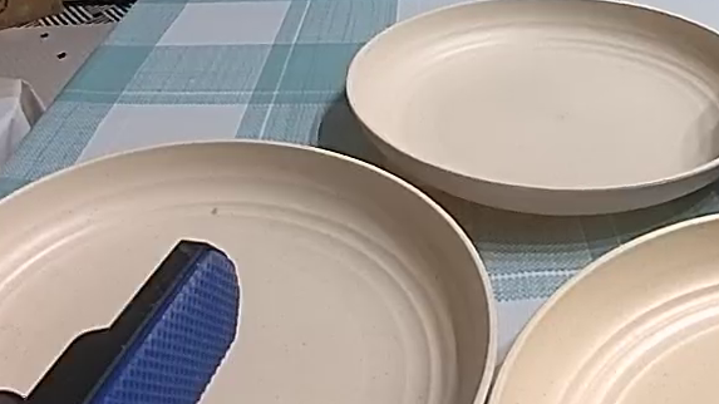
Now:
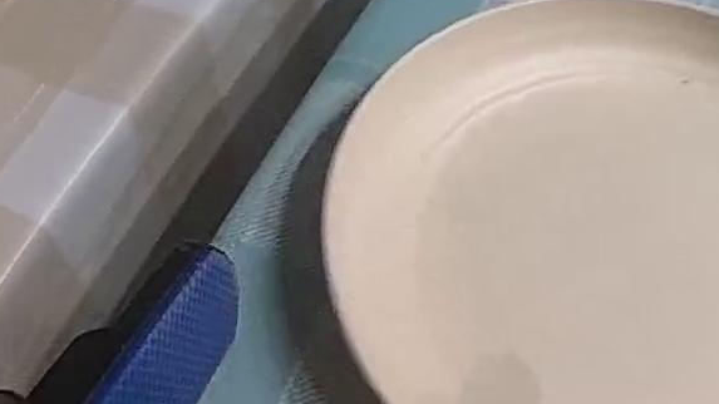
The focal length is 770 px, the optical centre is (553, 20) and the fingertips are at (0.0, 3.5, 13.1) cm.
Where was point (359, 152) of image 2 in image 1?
out of view
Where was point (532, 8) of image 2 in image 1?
[55, 180]
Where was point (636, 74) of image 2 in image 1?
[168, 215]
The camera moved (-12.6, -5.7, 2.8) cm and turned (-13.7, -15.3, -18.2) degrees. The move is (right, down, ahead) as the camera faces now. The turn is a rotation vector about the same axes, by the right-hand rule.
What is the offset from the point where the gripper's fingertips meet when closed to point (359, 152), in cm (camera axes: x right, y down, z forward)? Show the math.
Same point in image 1: out of view, so can't triangulate
Depth by eye ≈ 23.7 cm
Right of the camera ≈ -6.2 cm
Down from the camera ≈ 4.2 cm
Offset = (right, down, depth) − fingertips = (-6.2, 4.2, 23.7) − (0.0, 3.5, 13.1) = (-6.2, 0.7, 10.6) cm
If I closed now, would that point be between the fingertips? no
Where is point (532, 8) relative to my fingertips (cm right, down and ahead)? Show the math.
Same point in image 1: (55, 180)
Lens distortion: too large to triangulate
Depth by eye ≈ 30.4 cm
Right of the camera = (x − centre x) × depth ÷ focal length = (532 − 553) × 30.4 ÷ 770 = -0.8 cm
Down from the camera = (y − centre y) × depth ÷ focal length = (8 − 20) × 30.4 ÷ 770 = -0.5 cm
Offset = (right, down, depth) − fingertips = (-0.8, -0.5, 30.4) − (0.0, 3.5, 13.1) = (-0.8, -4.0, 17.3) cm
If I closed now, would that point be between the fingertips? no
